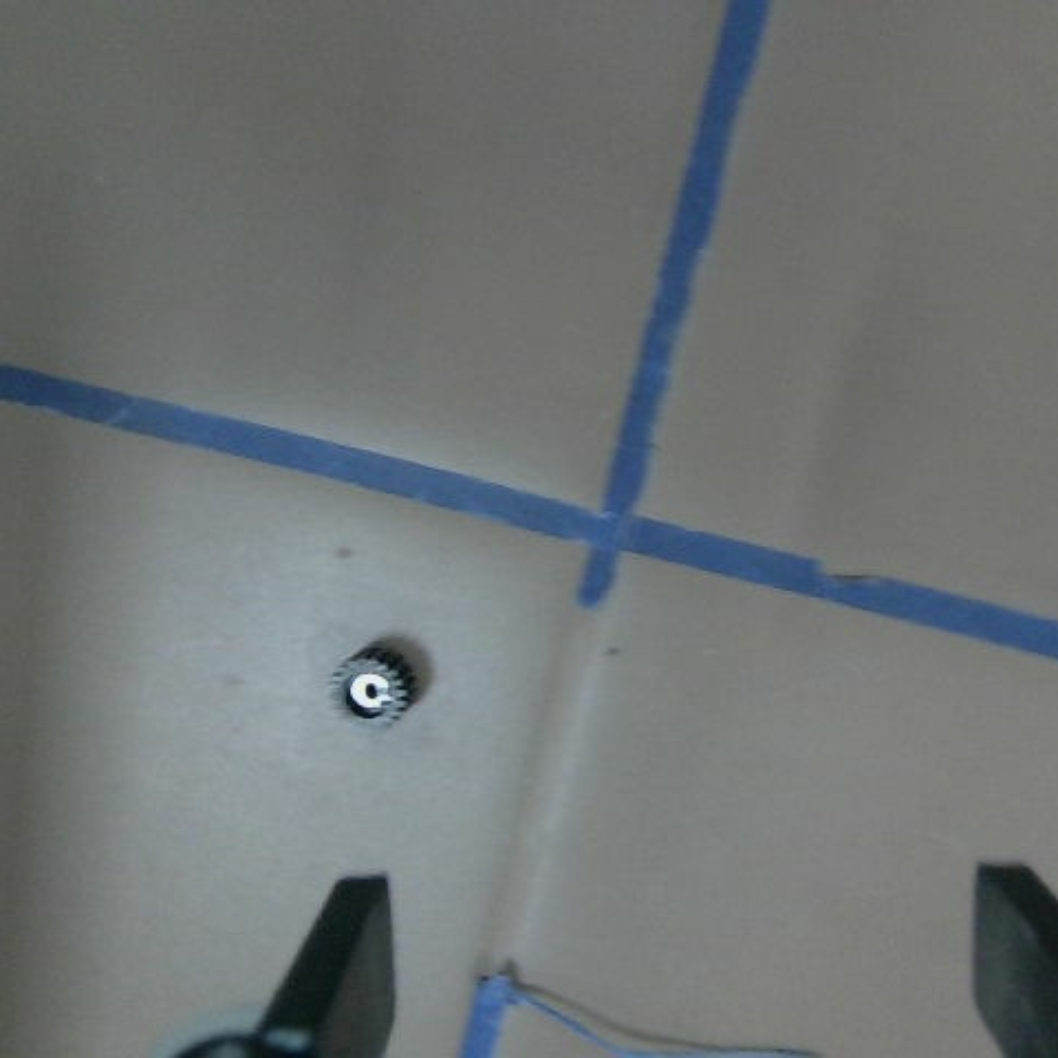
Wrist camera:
**I need the width of the small black toothed bearing gear.**
22 mm

**Tell me the distance from the camera to the small black toothed bearing gear.**
287 mm

